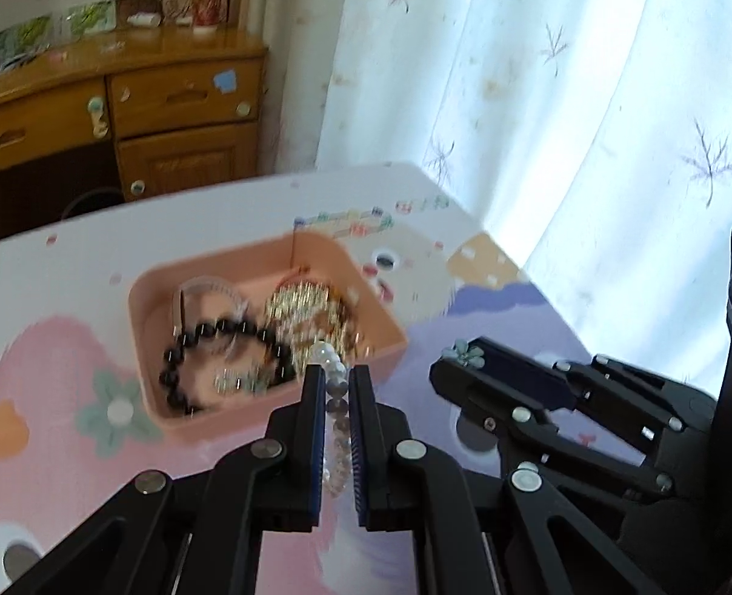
The point at [445, 252] from the point at [512, 31], distance?
1: 26.4 cm
2: 47.3 cm
3: 14.7 cm
-> 1
What's the camera depth reading for the point at [374, 311]?
1: 41.8 cm
2: 28.4 cm
3: 61.6 cm
-> 2
What's the camera depth reading for the point at [512, 31]?
1: 29.8 cm
2: 64.9 cm
-> 1
What's the depth to the point at [47, 483]?
1: 16.2 cm
2: 27.3 cm
3: 9.6 cm
-> 1
For this image, is the point at [606, 277] less than 10 cm away from the camera?
1: No
2: Yes
-> 1
Who's closer to the camera, the point at [445, 252] or the point at [625, 278]?
1: the point at [625, 278]
2: the point at [445, 252]
-> 1
How far away from the viewer does the point at [517, 366] sit?
1: 15.9 cm
2: 40.6 cm
3: 25.4 cm
4: 9.9 cm
-> 1
